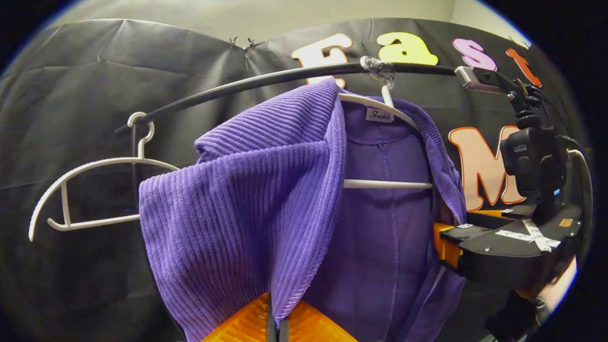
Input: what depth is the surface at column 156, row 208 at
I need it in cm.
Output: ~9.4 centimeters
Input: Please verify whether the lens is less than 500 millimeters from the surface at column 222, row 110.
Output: No
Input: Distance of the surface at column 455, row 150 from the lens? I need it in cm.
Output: ~51.8 centimeters
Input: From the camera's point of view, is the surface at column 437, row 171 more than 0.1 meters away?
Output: Yes
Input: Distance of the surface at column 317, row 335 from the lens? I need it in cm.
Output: ~7.1 centimeters
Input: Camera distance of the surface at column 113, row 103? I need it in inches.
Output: ~14.5 inches
